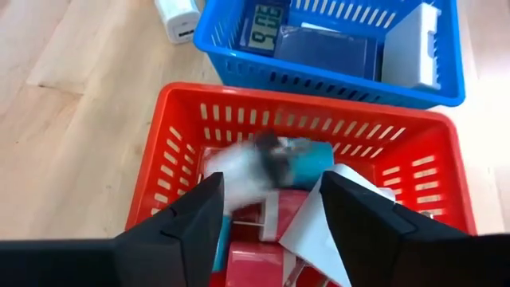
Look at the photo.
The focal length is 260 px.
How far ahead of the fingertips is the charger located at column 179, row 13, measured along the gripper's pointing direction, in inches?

Depth-wise, along the approach, the charger located at column 179, row 13 lies in front of the fingers by 4.5 in.

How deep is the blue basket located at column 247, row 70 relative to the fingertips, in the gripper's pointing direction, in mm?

Counting only the direction the gripper points, the blue basket located at column 247, row 70 is ahead of the jaw tips by 62 mm.

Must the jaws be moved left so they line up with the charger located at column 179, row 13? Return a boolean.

true

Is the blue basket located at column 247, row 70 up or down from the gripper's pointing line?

For pointing at the blue basket located at column 247, row 70, the required vertical shift in the gripper's frame is up.

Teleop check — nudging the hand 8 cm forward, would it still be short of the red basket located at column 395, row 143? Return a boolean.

false

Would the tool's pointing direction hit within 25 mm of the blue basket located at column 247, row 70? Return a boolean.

false

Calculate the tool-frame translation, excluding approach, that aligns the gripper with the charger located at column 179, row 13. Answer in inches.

Aligning the claw with the charger located at column 179, row 13 in the gripper's frame takes 2.5 in to the left and 3.0 in up.

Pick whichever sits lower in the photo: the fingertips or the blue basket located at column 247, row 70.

The fingertips are lower in the photo.

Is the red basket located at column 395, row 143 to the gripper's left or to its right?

To reach the red basket located at column 395, row 143, the hand has to go right.

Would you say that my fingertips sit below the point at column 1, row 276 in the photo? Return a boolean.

False.

